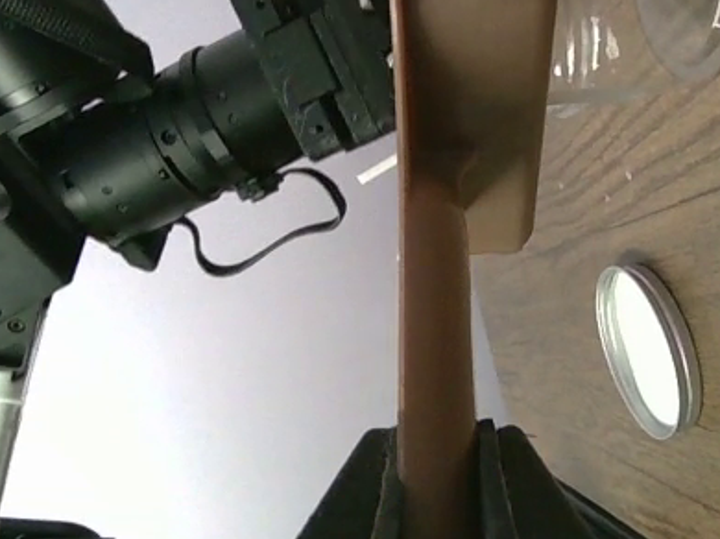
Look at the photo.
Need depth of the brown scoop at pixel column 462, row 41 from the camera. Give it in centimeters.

About 9.7 centimeters from the camera.

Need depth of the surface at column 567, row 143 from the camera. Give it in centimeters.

About 39.4 centimeters from the camera.

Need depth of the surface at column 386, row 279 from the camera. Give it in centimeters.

About 85.6 centimeters from the camera.

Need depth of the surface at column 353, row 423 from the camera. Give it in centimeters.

About 84.3 centimeters from the camera.

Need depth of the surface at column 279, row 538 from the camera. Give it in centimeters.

About 83.4 centimeters from the camera.

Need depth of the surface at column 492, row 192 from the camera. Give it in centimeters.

About 12.2 centimeters from the camera.

